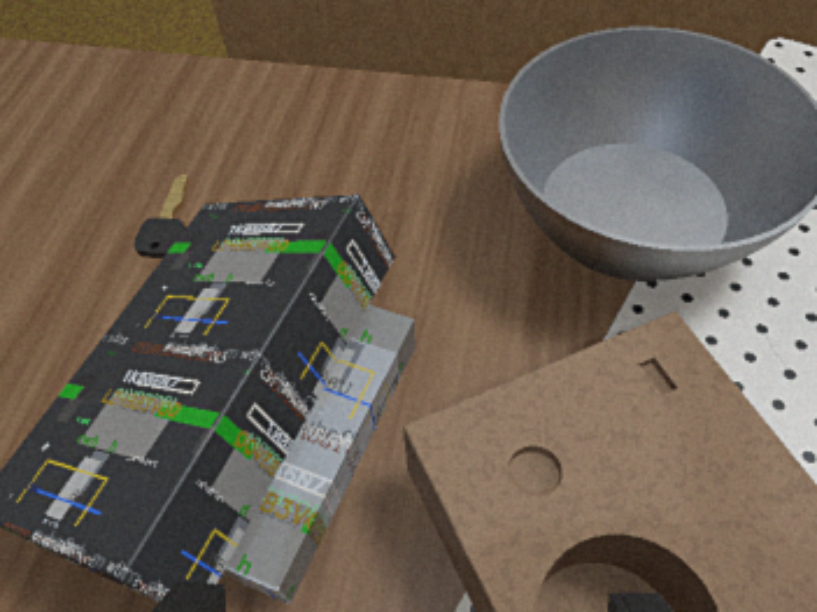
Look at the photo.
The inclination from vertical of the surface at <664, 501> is 90°.
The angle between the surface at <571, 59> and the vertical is 14°.
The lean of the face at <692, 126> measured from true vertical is 33°.
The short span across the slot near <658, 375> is 0.6 cm.
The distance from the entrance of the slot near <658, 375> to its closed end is 0.3 cm.
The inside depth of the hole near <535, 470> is 0.5 cm.
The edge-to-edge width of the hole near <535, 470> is 1.5 cm.
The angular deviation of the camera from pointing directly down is 36°.
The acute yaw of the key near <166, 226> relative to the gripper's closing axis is 84°.
